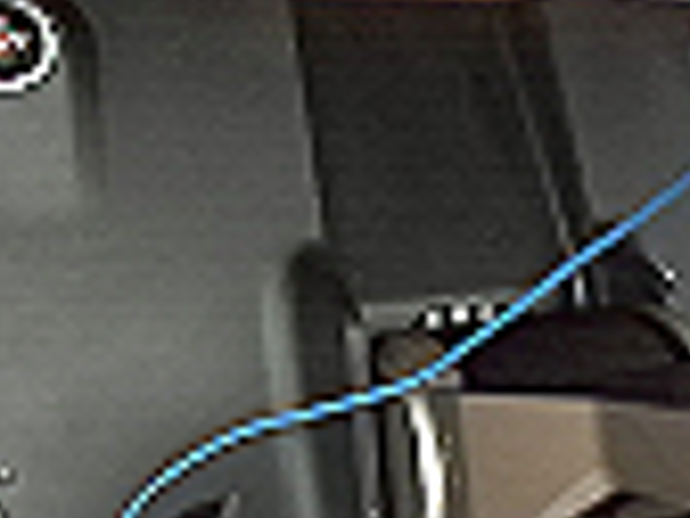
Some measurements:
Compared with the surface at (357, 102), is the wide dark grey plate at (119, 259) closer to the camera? Yes
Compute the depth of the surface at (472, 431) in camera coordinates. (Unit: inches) 12.6
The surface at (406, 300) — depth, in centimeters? 46.8
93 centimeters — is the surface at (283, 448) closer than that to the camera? Yes
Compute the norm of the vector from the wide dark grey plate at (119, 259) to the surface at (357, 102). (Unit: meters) 0.196
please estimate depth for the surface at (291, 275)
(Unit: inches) 16.6
